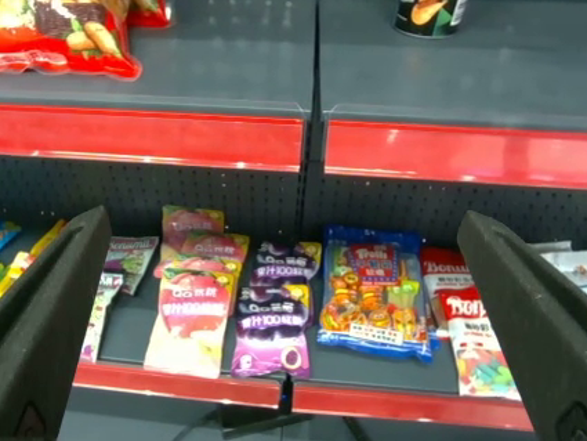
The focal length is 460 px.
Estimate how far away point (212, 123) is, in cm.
34.5
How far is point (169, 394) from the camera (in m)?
0.635
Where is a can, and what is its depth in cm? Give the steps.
Location: (437, 21)
Edges: (397, 13), (463, 13)
Size in the image = 463 − 397 = 66 px
Physical size ≈ 6.1 cm
Distance = focal length × physical size / size in the image = 460 × 6.1 / 66 = 42.5 cm
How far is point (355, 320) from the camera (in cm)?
65.6
